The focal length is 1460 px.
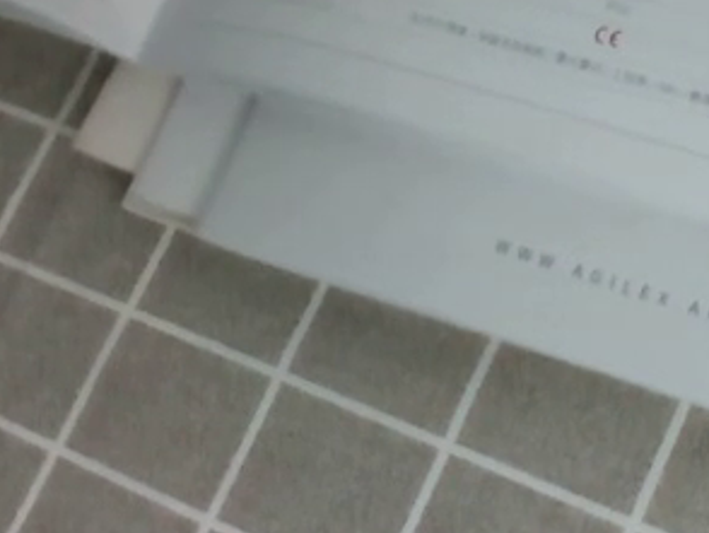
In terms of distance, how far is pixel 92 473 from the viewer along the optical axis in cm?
37.4

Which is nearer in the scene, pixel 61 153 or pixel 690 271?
pixel 690 271

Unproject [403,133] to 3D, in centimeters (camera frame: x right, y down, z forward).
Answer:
(1.2, -3.2, 35.8)

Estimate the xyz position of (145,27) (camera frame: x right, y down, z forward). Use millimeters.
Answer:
(-56, -64, 403)

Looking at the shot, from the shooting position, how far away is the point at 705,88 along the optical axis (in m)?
0.335

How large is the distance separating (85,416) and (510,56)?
0.141m

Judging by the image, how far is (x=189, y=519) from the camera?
1.183ft

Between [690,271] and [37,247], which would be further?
[37,247]

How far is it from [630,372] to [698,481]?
28mm

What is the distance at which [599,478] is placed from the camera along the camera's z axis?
12.90 inches

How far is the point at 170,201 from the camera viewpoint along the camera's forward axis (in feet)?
1.258

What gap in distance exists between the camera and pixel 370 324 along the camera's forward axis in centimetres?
36.1

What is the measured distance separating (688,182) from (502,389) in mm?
65

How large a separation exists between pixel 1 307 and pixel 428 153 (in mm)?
126

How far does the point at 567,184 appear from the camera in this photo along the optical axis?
0.341 metres

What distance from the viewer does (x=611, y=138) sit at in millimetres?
338

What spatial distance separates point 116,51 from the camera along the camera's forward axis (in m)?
0.402

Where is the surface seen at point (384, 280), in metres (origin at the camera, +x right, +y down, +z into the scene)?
(0.007, 0.003, 0.350)

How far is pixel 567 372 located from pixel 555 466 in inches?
0.89

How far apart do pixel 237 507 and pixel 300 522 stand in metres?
0.017

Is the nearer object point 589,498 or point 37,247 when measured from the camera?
point 589,498
